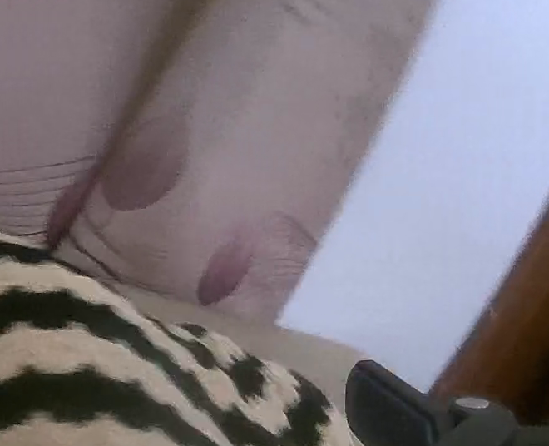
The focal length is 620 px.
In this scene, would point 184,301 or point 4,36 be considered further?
point 184,301

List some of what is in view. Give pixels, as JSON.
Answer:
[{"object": "black-and-cream zigzag knitted garment", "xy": [86, 371]}]

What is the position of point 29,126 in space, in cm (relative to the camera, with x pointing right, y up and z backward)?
(-16.3, 6.5, -38.8)

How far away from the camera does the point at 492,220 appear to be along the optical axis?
817mm

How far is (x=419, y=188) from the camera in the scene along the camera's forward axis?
2.249 ft

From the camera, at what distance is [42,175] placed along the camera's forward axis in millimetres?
412

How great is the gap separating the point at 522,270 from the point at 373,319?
338 millimetres

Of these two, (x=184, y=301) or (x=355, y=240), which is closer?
(x=184, y=301)

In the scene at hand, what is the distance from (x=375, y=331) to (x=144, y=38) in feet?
1.66

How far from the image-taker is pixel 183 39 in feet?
1.33

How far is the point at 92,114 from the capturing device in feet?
1.34

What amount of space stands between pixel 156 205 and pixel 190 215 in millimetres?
36

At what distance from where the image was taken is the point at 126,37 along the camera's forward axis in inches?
15.50

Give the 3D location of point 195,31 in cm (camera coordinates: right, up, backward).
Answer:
(-5.1, 12.9, -39.7)

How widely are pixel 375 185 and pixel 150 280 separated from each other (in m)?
0.26

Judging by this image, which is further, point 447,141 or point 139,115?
point 447,141

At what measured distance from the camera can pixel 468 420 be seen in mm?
93

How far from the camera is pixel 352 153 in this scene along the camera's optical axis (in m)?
0.56
